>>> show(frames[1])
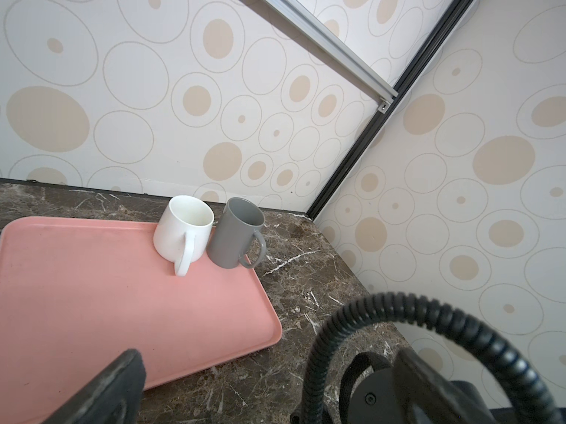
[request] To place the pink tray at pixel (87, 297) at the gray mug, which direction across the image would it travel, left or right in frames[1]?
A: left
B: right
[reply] B: right
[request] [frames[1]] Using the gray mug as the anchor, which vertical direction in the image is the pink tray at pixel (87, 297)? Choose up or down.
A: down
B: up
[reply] A: down
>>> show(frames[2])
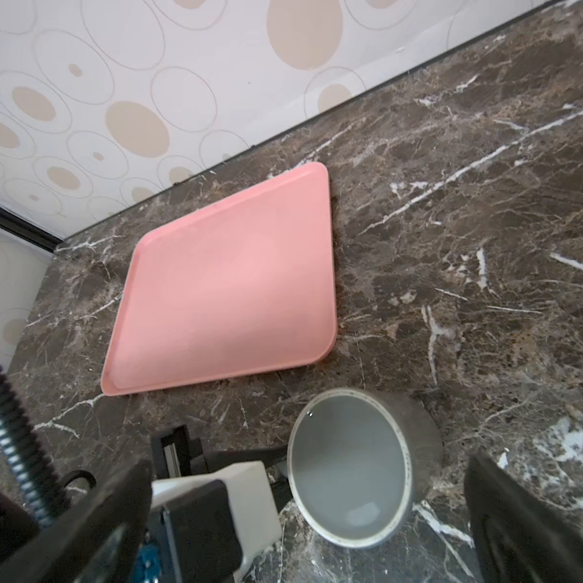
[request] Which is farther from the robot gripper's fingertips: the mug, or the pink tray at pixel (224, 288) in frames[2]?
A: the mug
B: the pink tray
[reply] B: the pink tray
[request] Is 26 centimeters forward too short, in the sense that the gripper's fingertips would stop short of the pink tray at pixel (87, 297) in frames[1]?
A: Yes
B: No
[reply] B: No
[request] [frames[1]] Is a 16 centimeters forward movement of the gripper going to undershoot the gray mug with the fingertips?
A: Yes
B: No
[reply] A: Yes
